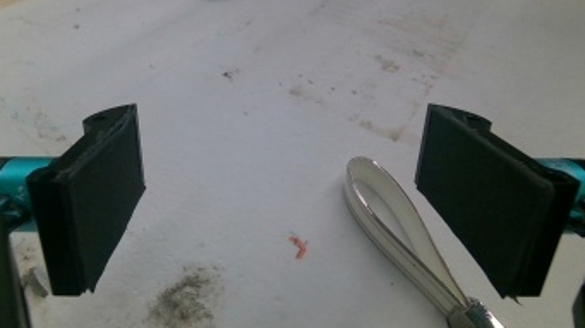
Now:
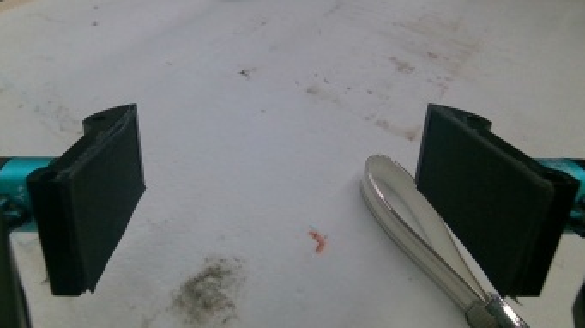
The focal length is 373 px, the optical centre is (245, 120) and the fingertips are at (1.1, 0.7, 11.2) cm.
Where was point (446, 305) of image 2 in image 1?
[427, 310]
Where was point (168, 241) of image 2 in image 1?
[147, 250]
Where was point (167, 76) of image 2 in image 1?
[149, 79]
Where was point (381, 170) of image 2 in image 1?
[364, 173]
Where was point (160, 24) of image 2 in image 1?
[143, 26]
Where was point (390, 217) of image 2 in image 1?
[371, 221]
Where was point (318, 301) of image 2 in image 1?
[297, 309]
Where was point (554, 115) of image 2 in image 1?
[540, 113]
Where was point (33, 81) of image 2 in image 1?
[11, 87]
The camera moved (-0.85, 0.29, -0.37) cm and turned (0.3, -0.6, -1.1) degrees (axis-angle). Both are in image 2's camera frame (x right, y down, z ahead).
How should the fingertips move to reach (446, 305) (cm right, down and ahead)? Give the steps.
Same point in image 1: (427, 310)
Lens distortion: small
Corrected for the turn = (427, 310) rotated by (-0.3, 0.6, 1.1) degrees = (429, 317)
Shift in x = 429 − 446 = -17 px
Pixels from centre = 429 − 245 = 184 px
Depth = (focal length × move right − pixels from centre × move ahead) / shift = (373 × (-0.85) − 184 × (-0.37)) / (-17) = (-317.05 − (-68.08)) / (-17) = -248.97 / (-17) = 14.6 cm
Right of the camera = (x − centre x) × depth / focal length = (446 − 245) × 14.6 / 373 = 7.9 cm
Down from the camera = (y − centre y) × depth / focal length = (305 − 120) × 14.6 / 373 = 7.2 cm
From the fingertips = (right, down, depth) − fingertips = (7.9, 7.2, 14.6) − (1.1, 0.7, 11.2) = (6.8, 6.5, 3.4) cm
Between the fingers? no
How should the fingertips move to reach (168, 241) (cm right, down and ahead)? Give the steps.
Same point in image 1: (147, 250)
Lens distortion: small
Corrected for the turn = (147, 250) rotated by (-0.3, 0.6, 1.1) degrees = (148, 250)
Shift in x = 148 − 168 = -20 px
Pixels from centre = 148 − 245 = -97 px
Depth = (focal length × move right − pixels from centre × move ahead) / shift = (373 × (-0.85) − (-97) × (-0.37)) / (-20) = (-317.05 − 35.89) / (-20) = -352.94 / (-20) = 17.6 cm
Right of the camera = (x − centre x) × depth / focal length = (168 − 245) × 17.6 / 373 = -3.6 cm
Down from the camera = (y − centre y) × depth / focal length = (241 − 120) × 17.6 / 373 = 5.7 cm
From the fingertips = (right, down, depth) − fingertips = (-3.6, 5.7, 17.6) − (1.1, 0.7, 11.2) = (-4.7, 5.0, 6.4) cm
Between the fingers? no
